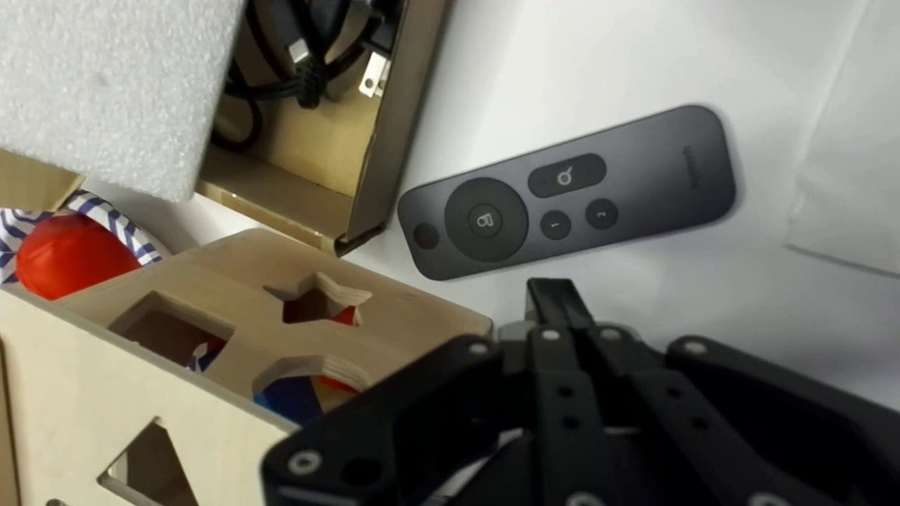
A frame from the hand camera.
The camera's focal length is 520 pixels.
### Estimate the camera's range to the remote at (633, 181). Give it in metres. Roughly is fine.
0.21 metres

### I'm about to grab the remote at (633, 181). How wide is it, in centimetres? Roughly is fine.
5 centimetres

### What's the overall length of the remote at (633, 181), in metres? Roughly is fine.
0.14 metres

